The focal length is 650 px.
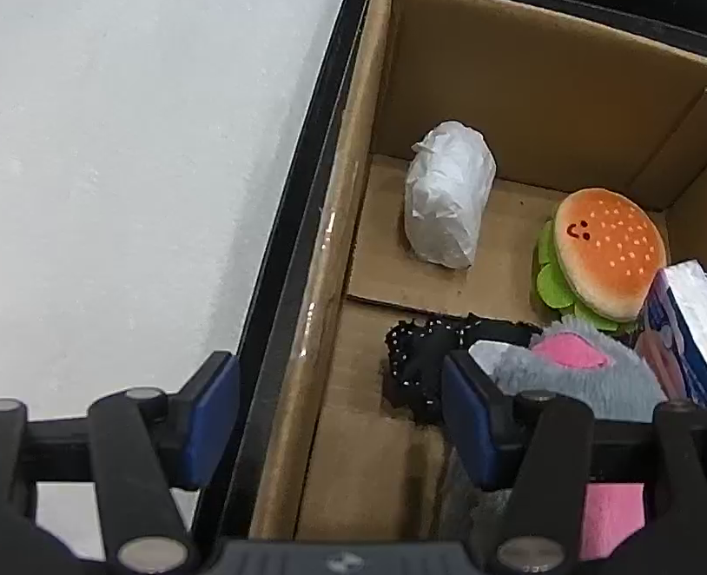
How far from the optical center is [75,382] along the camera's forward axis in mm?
236

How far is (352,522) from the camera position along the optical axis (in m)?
0.21

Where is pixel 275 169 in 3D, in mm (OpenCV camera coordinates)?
(-34, -51, 281)

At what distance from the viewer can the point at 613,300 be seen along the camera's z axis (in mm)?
213

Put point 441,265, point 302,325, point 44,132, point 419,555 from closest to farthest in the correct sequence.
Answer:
point 419,555, point 302,325, point 441,265, point 44,132

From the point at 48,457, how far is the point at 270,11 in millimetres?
289

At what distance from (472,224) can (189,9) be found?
208 mm

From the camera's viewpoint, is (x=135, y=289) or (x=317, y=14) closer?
(x=135, y=289)

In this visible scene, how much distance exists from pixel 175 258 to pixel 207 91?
3.57 inches

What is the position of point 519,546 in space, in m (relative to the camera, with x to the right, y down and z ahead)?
(0.018, 0.028, 0.065)

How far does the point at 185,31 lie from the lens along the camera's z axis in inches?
12.44

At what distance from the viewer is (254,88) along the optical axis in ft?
0.98

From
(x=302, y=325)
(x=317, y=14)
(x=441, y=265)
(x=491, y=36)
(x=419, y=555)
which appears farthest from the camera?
(x=317, y=14)

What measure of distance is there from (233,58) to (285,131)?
55 mm

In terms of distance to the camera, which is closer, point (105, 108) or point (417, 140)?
point (417, 140)

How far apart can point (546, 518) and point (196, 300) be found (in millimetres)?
203

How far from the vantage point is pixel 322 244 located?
0.16 meters

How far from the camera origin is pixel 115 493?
0.07 meters

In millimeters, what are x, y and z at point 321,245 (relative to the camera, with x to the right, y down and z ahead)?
(-8, -10, 157)

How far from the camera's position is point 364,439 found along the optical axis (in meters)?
0.22

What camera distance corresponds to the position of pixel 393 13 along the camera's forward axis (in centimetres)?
19.8

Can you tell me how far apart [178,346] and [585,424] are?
18.4cm

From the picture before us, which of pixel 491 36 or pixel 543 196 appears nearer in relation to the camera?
pixel 491 36
